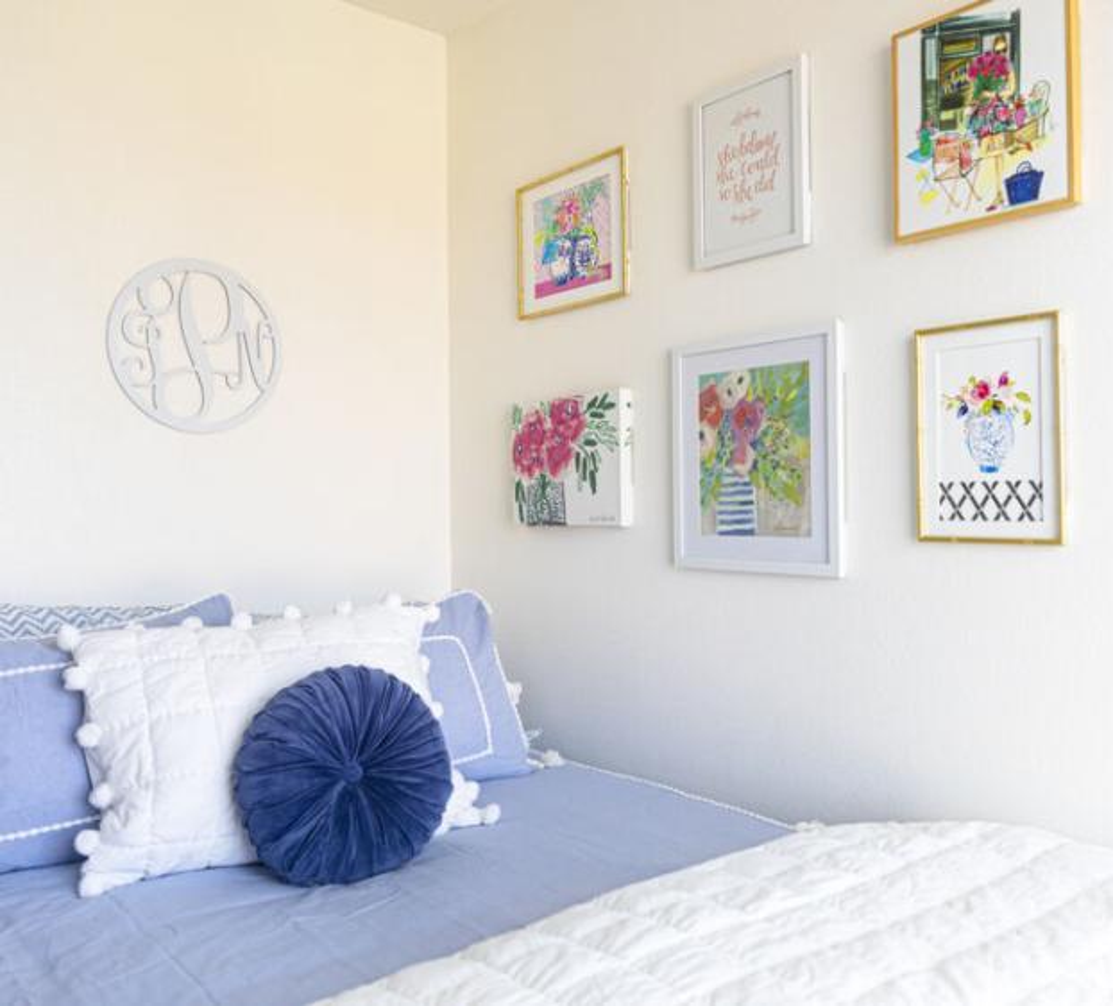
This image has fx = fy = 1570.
Relative to the camera, the white framed floral painting near (761,453) is deeper than the white pillow with pom poms near (203,727) by 0.45 m.
From the lens, the light blue pillow near (473,691) is about 3.21 m away.
The range from the camera to the navy velvet pillow near (342,777) is 2.65 m.
The distance of the white framed floral painting near (761,453) from the navy velvet pillow near (342,777) is about 1.07 m.
How much farther the spot at pixel (489,532) is than the spot at pixel (1040,600) from the camera: 1.23 m.
Of the spot at pixel (165,575) and the spot at pixel (949,419), the one farther from the camera is the spot at pixel (165,575).
